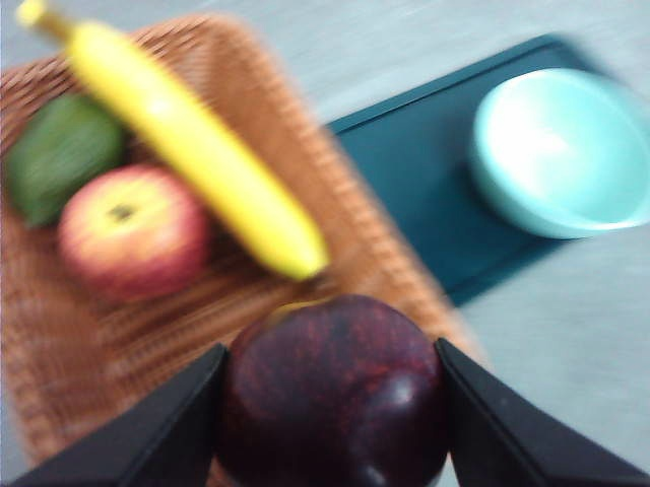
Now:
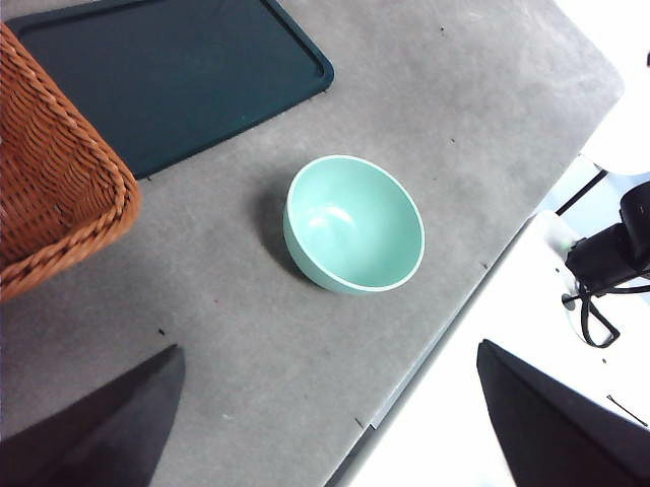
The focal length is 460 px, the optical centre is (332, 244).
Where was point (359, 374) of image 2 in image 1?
out of view
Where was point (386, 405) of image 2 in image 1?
out of view
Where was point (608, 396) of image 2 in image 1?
out of view
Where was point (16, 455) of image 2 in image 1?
on the gripper
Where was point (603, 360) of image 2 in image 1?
out of view
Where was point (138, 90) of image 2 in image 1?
[449, 201]
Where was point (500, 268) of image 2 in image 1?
out of view
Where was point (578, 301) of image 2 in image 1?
out of view
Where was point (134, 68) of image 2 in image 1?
[445, 173]
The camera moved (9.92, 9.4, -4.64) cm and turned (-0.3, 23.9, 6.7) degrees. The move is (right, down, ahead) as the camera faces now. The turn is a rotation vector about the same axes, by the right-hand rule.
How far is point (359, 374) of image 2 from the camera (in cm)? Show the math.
In image 1: out of view, so can't triangulate
Depth ≈ 36.7 cm
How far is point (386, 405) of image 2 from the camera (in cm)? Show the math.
In image 1: out of view, so can't triangulate
Depth ≈ 36.9 cm
